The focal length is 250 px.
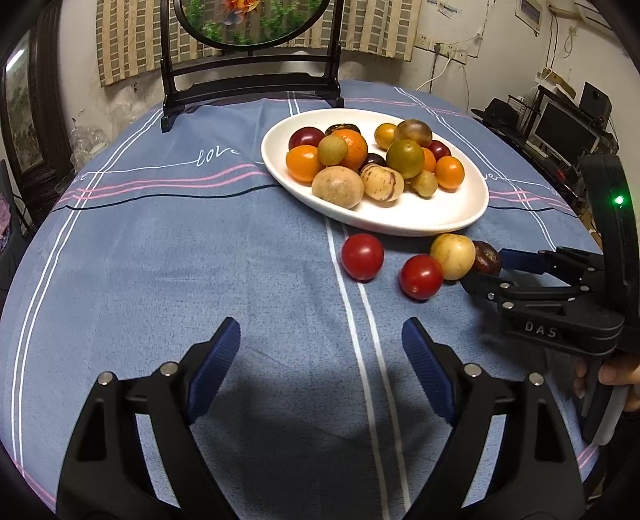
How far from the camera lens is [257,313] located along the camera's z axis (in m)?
0.150

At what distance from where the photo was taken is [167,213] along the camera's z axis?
19.9 cm

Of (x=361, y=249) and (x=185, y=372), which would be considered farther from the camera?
(x=361, y=249)

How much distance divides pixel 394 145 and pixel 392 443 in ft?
0.784

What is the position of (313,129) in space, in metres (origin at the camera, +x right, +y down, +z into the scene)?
(-0.007, -0.130, 0.236)

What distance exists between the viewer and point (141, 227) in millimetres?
185

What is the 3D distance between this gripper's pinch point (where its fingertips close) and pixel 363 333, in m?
0.036

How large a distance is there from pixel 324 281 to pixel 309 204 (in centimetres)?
6.1

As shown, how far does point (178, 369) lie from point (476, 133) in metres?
0.604

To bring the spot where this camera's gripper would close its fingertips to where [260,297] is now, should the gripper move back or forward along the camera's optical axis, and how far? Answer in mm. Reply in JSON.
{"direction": "forward", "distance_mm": 27}

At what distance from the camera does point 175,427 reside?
0.148 ft

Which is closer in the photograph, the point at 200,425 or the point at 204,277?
the point at 200,425

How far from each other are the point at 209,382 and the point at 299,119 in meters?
0.310

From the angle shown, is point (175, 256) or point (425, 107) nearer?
point (175, 256)

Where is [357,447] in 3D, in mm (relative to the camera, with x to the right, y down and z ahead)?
(20, 105, 102)

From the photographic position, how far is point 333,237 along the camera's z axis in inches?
7.71

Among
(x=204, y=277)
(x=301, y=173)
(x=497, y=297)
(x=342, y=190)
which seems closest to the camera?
(x=497, y=297)

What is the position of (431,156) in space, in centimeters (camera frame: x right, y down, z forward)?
(12.3, -10.8, 23.8)

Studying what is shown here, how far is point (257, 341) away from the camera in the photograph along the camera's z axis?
0.139 m

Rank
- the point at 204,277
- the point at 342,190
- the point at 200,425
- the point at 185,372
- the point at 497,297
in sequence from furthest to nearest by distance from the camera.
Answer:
the point at 342,190
the point at 204,277
the point at 497,297
the point at 200,425
the point at 185,372

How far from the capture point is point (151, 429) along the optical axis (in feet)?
0.296

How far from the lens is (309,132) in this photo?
23.4 cm

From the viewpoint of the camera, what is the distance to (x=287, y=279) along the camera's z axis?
0.553ft

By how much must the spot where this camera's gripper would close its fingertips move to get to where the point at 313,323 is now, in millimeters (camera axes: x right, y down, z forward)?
(-4, 9, 19)

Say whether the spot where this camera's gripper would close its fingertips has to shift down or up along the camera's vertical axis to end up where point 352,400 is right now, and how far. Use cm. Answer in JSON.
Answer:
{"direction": "down", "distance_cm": 4.8}

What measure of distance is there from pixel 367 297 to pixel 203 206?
0.546ft

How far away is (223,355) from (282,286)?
7.8 cm
